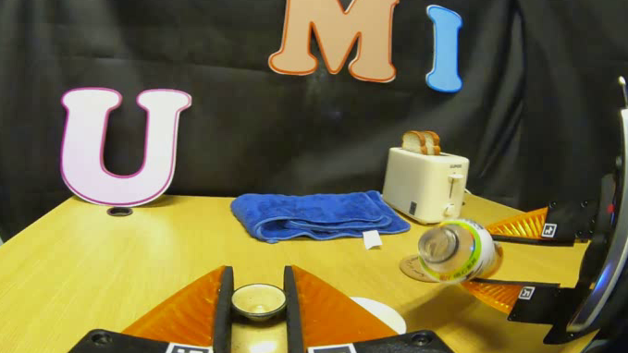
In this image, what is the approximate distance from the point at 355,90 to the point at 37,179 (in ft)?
2.956

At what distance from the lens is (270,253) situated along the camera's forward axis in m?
0.471

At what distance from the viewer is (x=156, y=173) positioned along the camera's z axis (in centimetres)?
60.1

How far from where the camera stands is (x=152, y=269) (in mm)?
343

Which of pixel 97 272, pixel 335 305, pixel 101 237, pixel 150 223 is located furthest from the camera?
pixel 150 223

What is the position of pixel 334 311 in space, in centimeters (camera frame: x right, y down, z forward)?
(1.1, 6.7, 11.6)

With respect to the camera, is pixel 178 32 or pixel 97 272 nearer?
pixel 97 272

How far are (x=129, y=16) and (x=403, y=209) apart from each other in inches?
35.53

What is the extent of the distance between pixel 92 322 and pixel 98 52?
26.52 inches

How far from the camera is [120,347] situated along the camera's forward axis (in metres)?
0.065

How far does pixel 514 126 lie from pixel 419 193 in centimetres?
87.9

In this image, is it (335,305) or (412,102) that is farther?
(412,102)

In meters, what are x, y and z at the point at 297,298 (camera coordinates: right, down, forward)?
(-0.005, 0.065, 0.128)

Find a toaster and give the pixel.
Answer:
(424,182)

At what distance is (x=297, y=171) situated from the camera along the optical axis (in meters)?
0.825

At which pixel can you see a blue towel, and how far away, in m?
(317, 214), 0.619 m

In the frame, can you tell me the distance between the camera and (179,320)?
0.096 meters

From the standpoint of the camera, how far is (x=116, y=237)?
0.409 meters

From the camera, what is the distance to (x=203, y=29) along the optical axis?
0.597 meters
